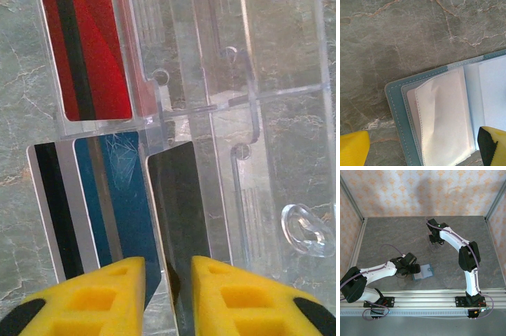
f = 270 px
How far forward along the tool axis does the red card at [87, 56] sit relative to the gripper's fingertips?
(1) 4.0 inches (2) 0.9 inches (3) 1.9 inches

3

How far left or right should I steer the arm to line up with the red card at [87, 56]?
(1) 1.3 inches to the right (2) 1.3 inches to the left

2

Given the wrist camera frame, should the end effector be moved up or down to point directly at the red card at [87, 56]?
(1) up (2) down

1

